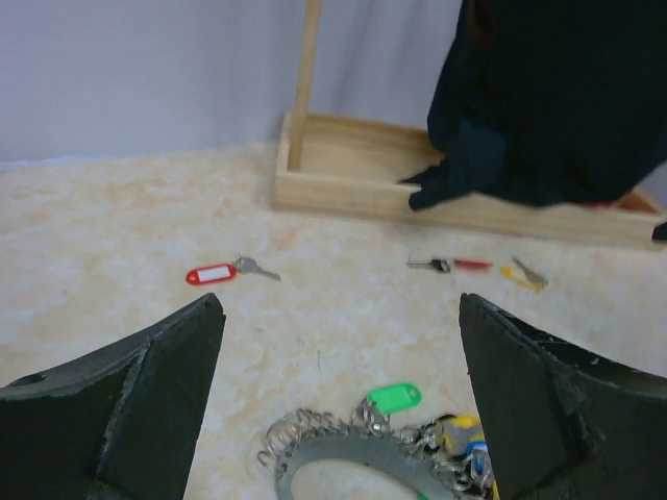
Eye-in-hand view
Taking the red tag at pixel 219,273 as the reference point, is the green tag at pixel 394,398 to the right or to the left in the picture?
right
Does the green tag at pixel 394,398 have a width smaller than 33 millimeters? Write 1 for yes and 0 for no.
1
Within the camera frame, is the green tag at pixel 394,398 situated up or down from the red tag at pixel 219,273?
down
